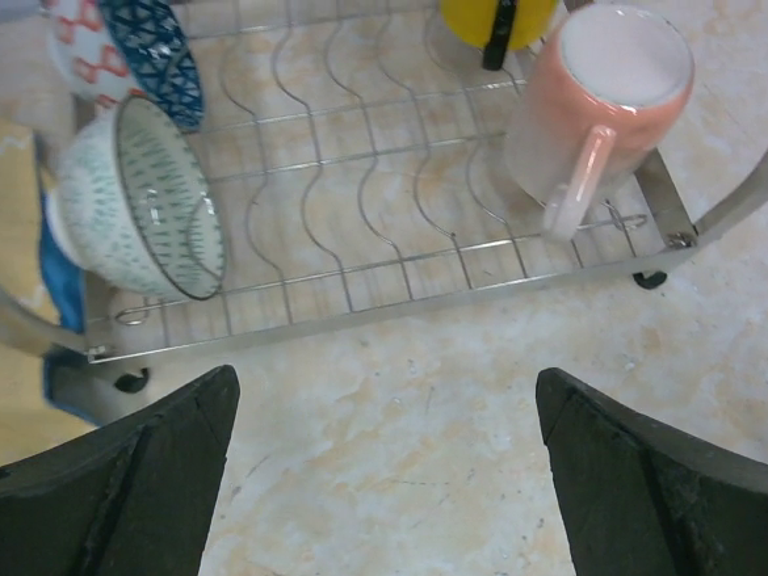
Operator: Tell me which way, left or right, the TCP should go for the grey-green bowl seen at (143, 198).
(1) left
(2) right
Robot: (1)
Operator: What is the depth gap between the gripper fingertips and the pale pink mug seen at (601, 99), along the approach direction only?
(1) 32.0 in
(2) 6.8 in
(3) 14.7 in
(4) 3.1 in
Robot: (2)
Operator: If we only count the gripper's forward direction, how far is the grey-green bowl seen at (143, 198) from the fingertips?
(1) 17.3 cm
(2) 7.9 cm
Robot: (1)
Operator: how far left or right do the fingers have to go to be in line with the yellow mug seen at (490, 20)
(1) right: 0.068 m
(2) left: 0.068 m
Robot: (1)
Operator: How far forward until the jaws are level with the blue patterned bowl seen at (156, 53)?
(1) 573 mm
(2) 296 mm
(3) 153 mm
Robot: (2)
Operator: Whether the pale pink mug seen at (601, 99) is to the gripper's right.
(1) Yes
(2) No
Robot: (1)
